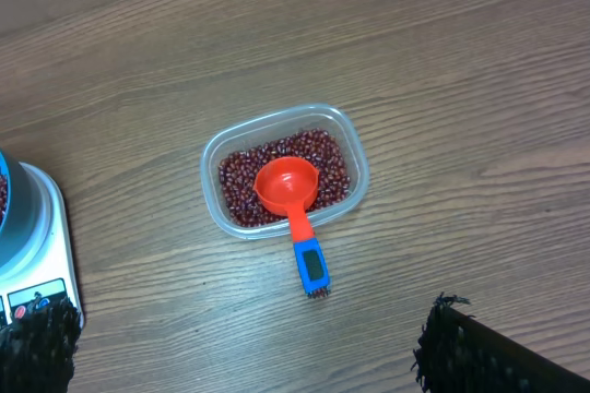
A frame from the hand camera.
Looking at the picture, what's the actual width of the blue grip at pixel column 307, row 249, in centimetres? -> ~2.3cm
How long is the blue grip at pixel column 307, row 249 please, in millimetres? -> ~45mm
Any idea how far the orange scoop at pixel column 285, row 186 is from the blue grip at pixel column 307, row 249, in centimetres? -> ~9.7cm
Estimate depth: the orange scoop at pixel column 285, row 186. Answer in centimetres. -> ~38.3cm
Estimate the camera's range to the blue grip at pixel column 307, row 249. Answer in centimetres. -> ~30.6cm
